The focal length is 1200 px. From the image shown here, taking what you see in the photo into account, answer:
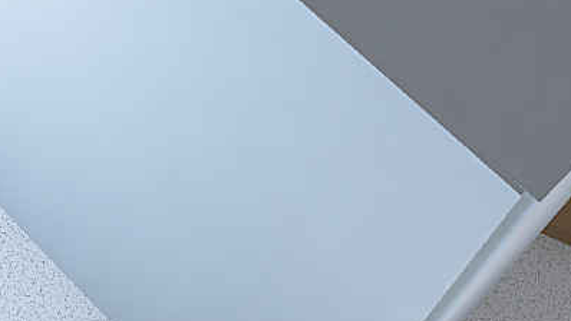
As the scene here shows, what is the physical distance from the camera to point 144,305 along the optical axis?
973 mm

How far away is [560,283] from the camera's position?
116.8 cm

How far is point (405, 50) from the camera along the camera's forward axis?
1.865ft

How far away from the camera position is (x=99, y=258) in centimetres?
98.2

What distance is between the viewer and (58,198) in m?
0.969

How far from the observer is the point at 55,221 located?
1.006 metres

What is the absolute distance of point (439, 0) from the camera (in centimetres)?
58.8

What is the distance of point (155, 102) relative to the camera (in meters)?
0.743

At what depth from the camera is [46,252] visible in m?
1.072
